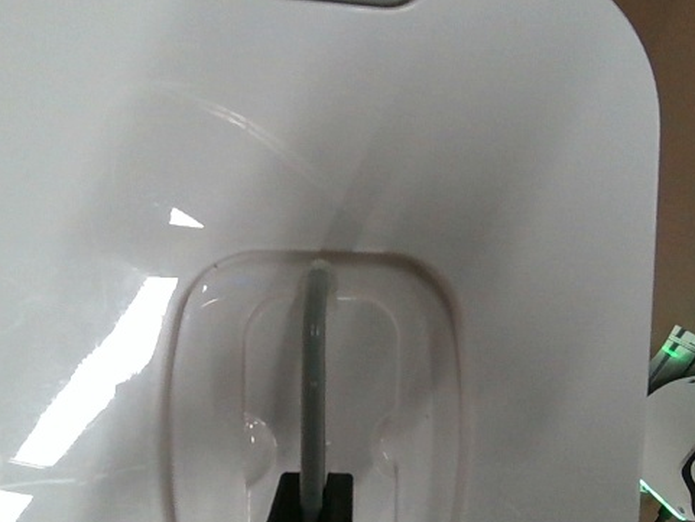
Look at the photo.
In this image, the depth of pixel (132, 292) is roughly 7.4 in.
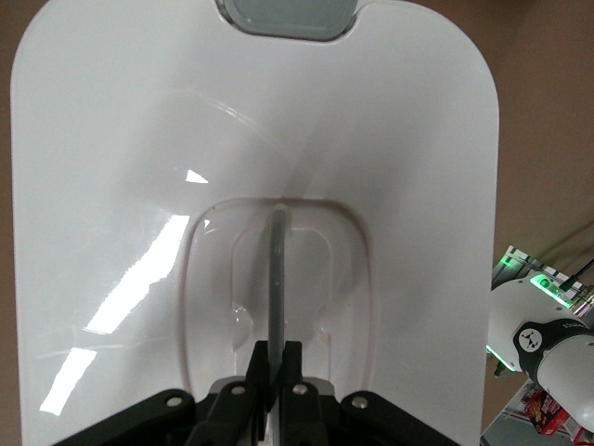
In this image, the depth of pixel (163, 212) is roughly 7.3 in.
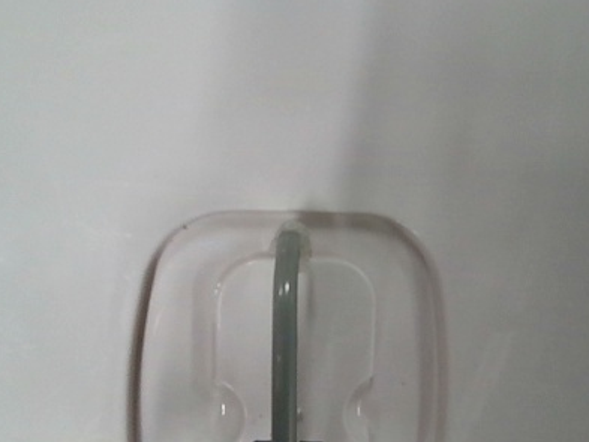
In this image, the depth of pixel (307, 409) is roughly 8.1 in.
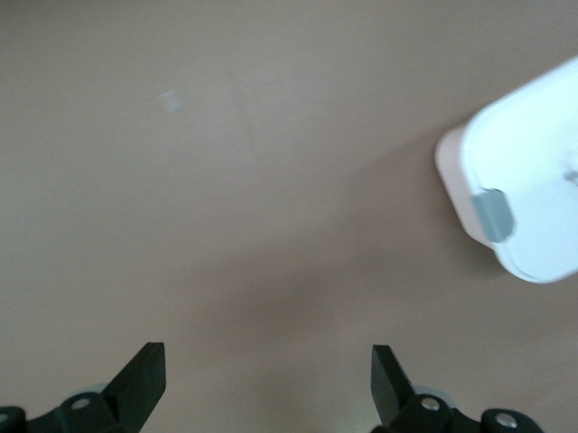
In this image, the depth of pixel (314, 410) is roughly 24.5 in.
